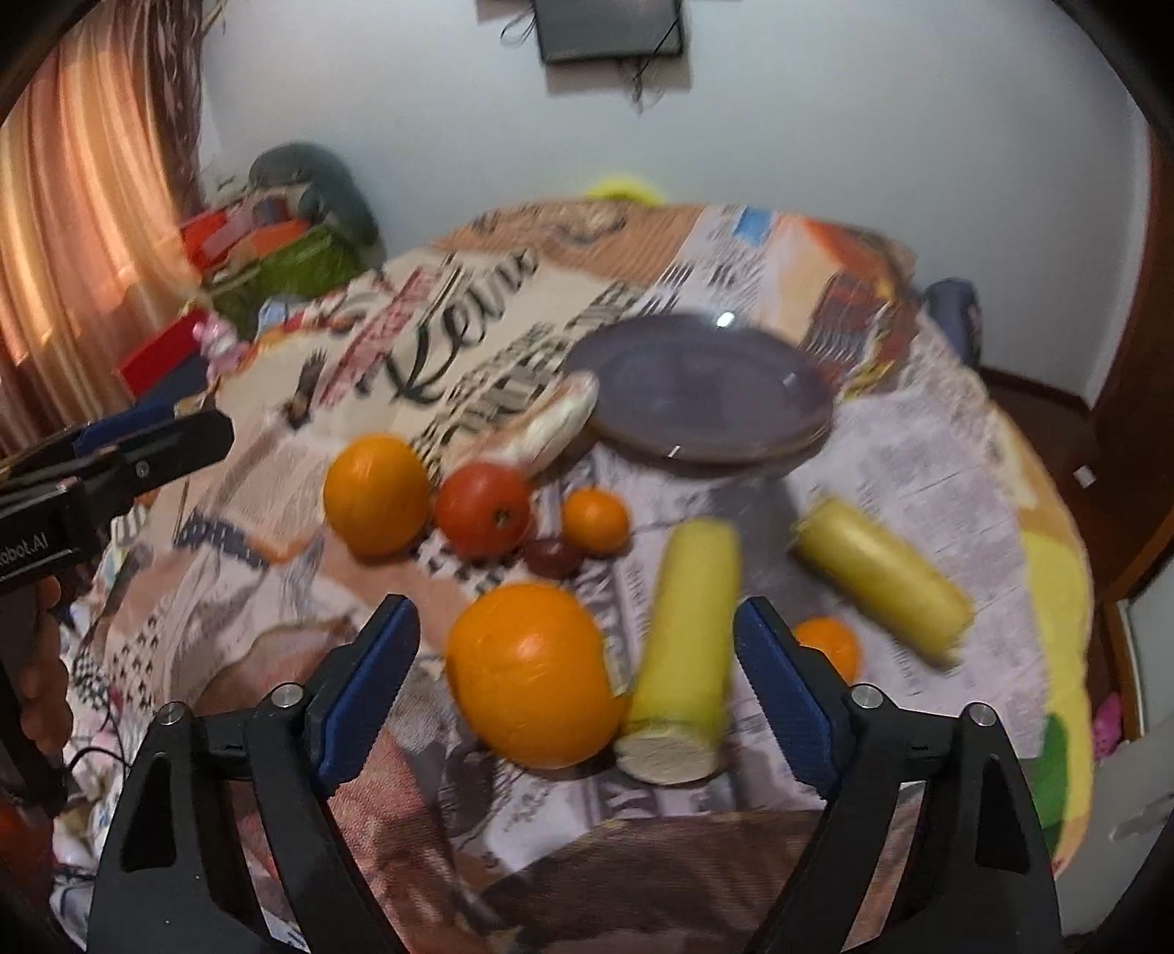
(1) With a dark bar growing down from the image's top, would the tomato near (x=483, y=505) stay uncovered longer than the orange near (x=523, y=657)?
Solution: No.
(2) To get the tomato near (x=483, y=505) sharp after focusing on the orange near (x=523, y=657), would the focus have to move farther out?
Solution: Yes.
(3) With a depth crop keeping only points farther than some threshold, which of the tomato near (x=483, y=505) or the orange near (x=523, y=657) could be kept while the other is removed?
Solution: The tomato.
